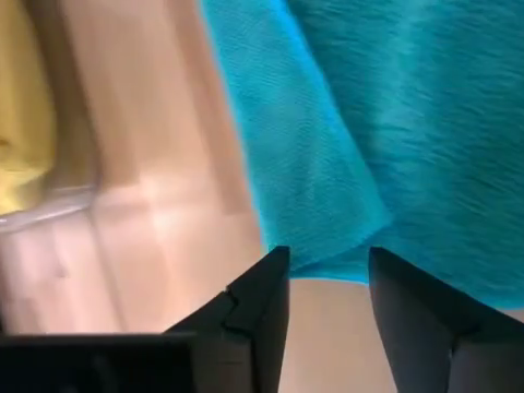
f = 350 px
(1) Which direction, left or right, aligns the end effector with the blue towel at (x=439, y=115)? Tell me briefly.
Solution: Looks like right.
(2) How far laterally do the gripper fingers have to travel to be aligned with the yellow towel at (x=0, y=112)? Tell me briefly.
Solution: Probably 5.4 in left.
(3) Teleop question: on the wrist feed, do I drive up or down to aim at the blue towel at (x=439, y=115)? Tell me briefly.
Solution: The answer is up.
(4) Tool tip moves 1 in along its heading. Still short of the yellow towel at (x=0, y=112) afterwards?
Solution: yes
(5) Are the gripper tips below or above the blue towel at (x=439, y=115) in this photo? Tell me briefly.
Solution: In the photo, the gripper tips are below the blue towel at (x=439, y=115).
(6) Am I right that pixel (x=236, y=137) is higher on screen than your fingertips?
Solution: Yes.
